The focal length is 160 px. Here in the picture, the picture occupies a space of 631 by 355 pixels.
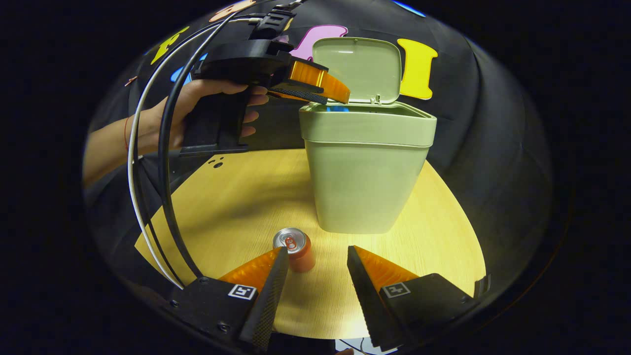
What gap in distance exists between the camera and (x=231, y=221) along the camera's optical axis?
0.383 m

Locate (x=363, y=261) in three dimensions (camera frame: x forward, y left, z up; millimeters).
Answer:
(111, -39, -73)

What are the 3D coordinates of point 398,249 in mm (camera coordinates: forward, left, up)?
(273, -173, -159)

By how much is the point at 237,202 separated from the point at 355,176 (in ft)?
1.251

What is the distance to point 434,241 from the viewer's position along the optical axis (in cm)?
26.1

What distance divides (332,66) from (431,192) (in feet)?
1.550

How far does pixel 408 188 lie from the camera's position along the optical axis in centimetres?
22.0

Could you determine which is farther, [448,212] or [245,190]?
[245,190]

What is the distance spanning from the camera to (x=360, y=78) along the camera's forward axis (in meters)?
0.263

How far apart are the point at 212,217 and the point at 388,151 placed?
48.6 centimetres

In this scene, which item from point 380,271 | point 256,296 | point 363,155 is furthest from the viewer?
point 363,155

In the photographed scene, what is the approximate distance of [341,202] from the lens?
0.881ft

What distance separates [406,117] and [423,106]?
473mm

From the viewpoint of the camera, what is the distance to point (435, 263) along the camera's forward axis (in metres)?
0.218

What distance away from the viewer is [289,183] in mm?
502

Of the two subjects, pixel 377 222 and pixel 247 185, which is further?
pixel 247 185

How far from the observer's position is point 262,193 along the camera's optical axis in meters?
0.474

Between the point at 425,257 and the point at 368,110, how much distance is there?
0.387 metres

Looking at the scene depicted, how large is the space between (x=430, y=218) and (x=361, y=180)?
0.266 m

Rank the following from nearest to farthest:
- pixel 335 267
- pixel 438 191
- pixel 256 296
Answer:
pixel 256 296 < pixel 335 267 < pixel 438 191

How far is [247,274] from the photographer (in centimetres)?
8.7

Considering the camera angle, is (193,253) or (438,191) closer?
(193,253)

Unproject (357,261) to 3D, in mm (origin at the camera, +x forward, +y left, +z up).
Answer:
(112, -34, -73)
